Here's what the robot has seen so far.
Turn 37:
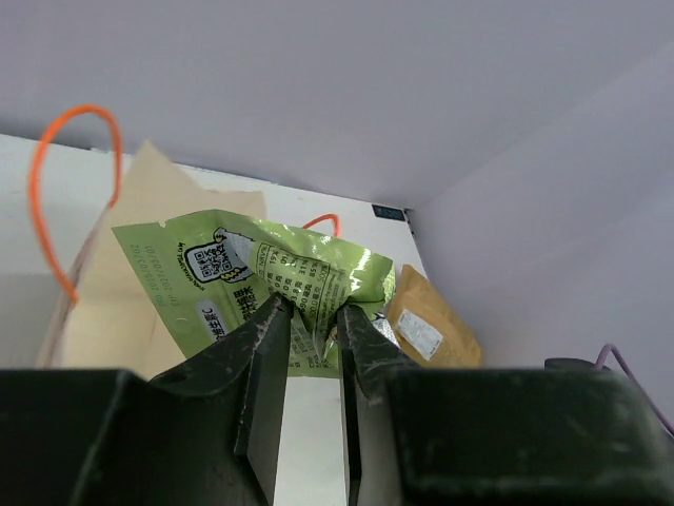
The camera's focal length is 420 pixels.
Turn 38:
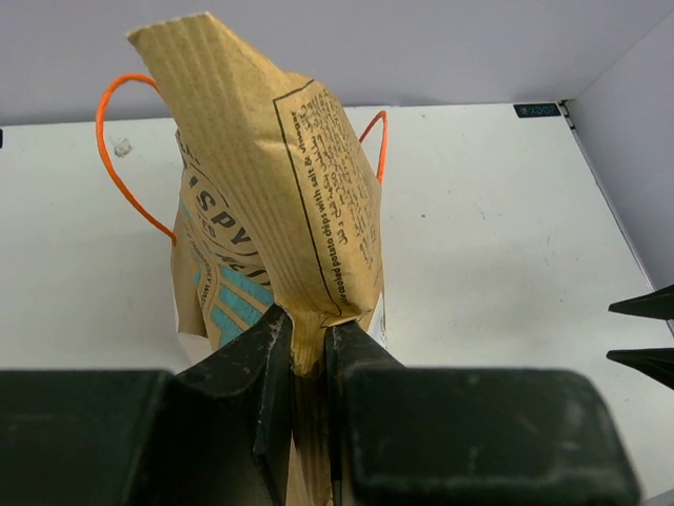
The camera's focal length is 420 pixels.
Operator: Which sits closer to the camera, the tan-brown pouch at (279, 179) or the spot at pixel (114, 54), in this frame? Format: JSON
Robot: {"result": "tan-brown pouch at (279, 179)"}
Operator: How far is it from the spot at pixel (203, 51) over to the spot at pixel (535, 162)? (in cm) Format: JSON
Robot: {"result_cm": 81.4}
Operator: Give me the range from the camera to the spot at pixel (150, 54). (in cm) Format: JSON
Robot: {"result_cm": 8.7}
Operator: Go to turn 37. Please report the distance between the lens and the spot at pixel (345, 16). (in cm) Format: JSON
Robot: {"result_cm": 49.4}
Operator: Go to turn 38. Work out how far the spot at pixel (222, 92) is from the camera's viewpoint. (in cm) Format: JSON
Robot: {"result_cm": 9.1}
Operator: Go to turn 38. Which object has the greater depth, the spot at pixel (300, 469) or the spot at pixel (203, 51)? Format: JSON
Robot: {"result": "spot at pixel (300, 469)"}
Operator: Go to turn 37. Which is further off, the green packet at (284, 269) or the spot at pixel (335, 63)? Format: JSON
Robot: {"result": "spot at pixel (335, 63)"}
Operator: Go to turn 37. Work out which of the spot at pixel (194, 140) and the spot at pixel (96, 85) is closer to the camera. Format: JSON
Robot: {"result": "spot at pixel (96, 85)"}
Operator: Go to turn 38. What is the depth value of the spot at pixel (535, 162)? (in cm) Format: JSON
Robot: {"result_cm": 77.4}
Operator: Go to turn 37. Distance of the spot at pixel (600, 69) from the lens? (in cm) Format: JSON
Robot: {"result_cm": 70.6}
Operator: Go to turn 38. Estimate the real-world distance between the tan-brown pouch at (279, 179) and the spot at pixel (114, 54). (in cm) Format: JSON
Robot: {"result_cm": 55.8}
